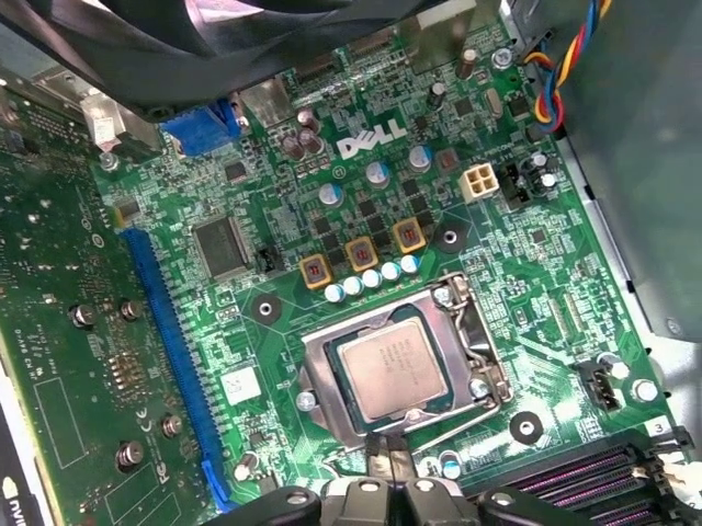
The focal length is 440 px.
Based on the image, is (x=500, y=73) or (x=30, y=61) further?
(x=500, y=73)

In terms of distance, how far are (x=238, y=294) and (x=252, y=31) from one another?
0.302 ft

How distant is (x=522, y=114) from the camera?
0.534ft

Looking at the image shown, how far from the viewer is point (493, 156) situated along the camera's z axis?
0.163 meters

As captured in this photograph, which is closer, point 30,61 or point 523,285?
point 30,61

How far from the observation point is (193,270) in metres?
0.169

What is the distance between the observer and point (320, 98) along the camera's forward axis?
0.168 metres

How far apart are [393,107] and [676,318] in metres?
0.125

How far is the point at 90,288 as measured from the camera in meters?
0.131

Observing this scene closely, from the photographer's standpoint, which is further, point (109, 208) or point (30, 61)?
point (109, 208)

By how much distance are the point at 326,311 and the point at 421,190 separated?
5.9 centimetres

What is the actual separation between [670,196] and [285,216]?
12.7 cm

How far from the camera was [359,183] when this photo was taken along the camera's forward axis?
0.545ft

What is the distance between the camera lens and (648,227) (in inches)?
5.70

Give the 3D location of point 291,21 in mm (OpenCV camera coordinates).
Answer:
(-16, -65, 114)

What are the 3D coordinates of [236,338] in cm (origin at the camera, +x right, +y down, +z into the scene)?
(-4.4, 2.7, 16.7)

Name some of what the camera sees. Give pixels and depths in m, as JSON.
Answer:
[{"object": "motherboard", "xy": [517, 274], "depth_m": 0.160}, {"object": "metal-framed socket", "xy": [319, 379], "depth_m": 0.159}]

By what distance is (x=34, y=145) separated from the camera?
130 millimetres
